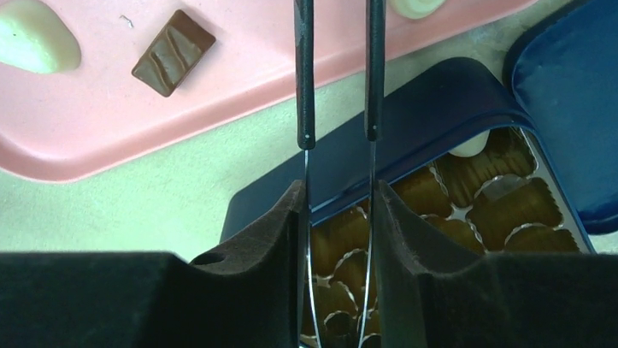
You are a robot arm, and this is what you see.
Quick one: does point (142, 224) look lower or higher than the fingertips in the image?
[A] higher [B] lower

B

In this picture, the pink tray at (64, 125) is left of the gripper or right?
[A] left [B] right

A

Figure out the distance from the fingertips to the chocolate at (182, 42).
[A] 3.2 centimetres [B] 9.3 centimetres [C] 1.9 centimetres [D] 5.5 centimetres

B

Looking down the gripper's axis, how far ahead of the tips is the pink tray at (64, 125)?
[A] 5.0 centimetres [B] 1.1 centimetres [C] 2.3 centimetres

A

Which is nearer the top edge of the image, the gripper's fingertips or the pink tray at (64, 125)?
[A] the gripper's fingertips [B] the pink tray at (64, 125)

B

